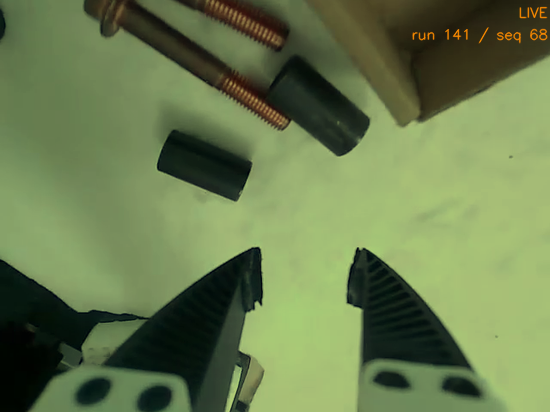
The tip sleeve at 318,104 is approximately 0.017 metres in width.
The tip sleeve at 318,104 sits 0.127 metres from the camera.
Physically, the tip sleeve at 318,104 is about 0.035 metres in length.
